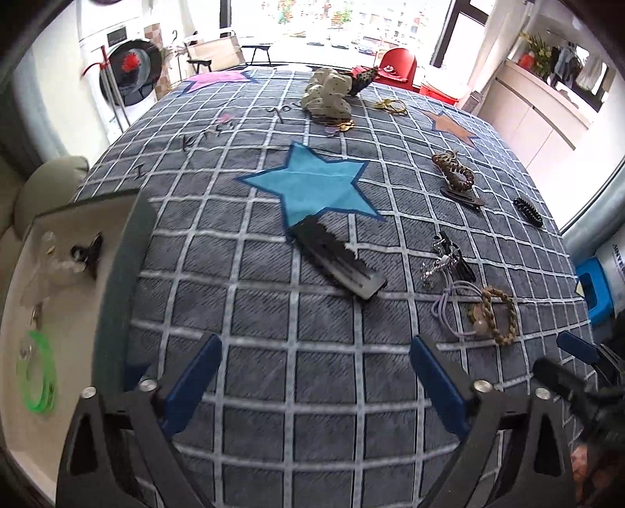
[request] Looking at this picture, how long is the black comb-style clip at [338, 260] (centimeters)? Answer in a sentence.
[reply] The overall length of the black comb-style clip at [338, 260] works out to 7.8 centimeters.
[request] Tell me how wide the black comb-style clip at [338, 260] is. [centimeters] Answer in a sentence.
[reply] The width of the black comb-style clip at [338, 260] is 2.6 centimeters.
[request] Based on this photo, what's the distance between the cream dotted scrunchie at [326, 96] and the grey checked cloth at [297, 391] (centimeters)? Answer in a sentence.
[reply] From the cream dotted scrunchie at [326, 96] to the grey checked cloth at [297, 391] it is 32.2 centimeters.
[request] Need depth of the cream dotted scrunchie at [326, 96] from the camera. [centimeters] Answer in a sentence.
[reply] The camera is separated from the cream dotted scrunchie at [326, 96] by 25.6 centimeters.
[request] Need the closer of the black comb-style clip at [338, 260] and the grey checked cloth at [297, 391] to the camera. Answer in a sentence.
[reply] Between the black comb-style clip at [338, 260] and the grey checked cloth at [297, 391], the one more in the foreground is the grey checked cloth.
